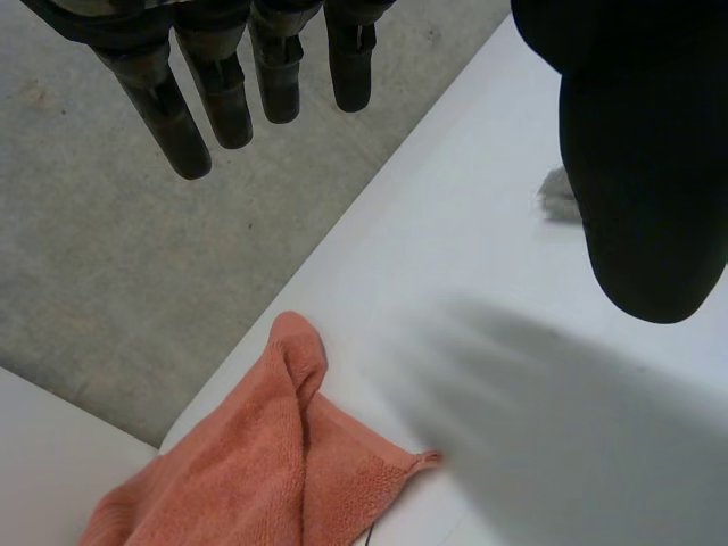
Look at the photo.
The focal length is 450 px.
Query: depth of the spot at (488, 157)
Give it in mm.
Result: ~420 millimetres
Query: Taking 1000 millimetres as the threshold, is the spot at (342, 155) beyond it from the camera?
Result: no
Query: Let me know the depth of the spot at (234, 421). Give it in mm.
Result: ~324 millimetres
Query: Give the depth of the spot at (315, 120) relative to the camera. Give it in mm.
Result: ~679 millimetres
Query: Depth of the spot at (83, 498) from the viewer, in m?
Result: ~0.497 metres
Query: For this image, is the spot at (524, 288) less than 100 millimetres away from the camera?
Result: no
